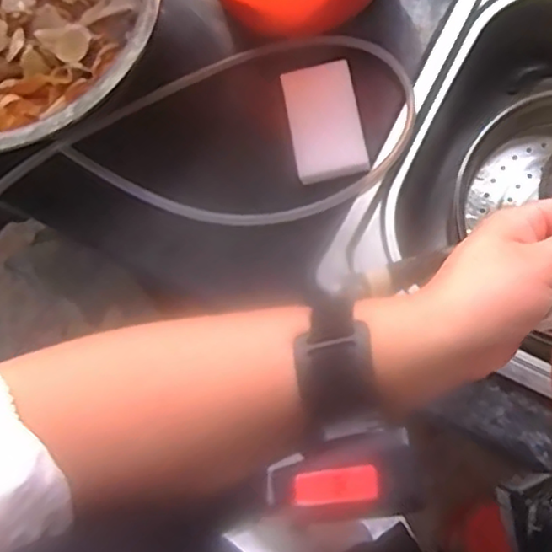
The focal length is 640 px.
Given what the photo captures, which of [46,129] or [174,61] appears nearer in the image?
[46,129]

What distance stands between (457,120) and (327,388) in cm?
44.3

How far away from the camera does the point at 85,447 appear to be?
318 mm

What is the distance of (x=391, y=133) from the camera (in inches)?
21.44

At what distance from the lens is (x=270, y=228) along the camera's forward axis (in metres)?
0.578

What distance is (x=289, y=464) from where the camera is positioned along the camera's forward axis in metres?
0.306

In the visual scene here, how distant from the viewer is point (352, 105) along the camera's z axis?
1.815 feet

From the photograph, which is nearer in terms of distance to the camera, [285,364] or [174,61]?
[285,364]

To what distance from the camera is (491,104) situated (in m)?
0.641

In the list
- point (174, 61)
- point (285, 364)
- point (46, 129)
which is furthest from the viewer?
point (174, 61)

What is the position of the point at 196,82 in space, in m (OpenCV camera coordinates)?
(-0.067, -0.184, 0.614)

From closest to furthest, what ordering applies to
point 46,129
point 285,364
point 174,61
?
point 285,364, point 46,129, point 174,61

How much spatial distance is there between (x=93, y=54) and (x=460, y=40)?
1.060 ft

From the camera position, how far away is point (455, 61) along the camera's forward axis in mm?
557

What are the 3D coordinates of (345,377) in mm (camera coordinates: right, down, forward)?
(36, 46, 301)

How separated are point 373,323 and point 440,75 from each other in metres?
0.339

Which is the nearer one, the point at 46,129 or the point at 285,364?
the point at 285,364

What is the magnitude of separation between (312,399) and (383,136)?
30.8cm

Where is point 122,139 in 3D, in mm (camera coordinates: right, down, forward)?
(-133, -131, 630)

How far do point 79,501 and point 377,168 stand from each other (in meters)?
0.338

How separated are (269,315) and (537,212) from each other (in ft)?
0.503

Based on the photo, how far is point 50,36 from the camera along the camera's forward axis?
23.57 inches

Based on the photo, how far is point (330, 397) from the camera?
0.304 metres
